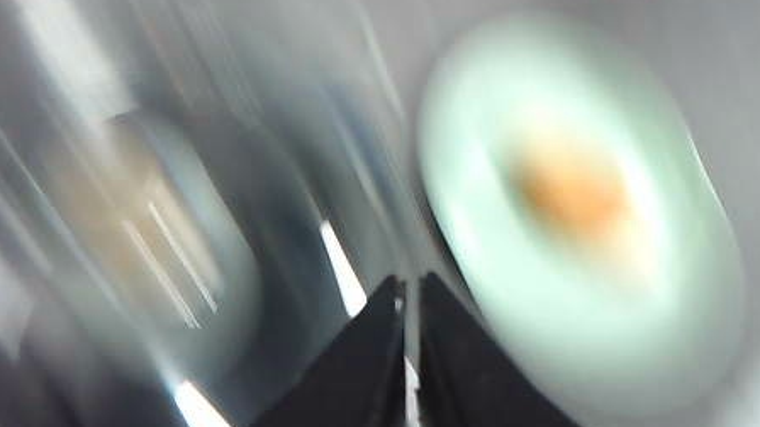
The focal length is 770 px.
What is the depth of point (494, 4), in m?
0.617
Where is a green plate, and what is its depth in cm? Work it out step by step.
Pixel: (606, 344)
Edge pixels: (495, 23), (665, 409)
Apparent size = √((665 − 495)² + (409 − 23)²) = 422 px
Actual size ≈ 30.0 cm
Depth = focal length × actual size ÷ apparent size = 770 × 30.0 ÷ 422 = 54.7 cm
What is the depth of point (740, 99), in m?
0.626
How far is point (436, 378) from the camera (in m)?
0.095
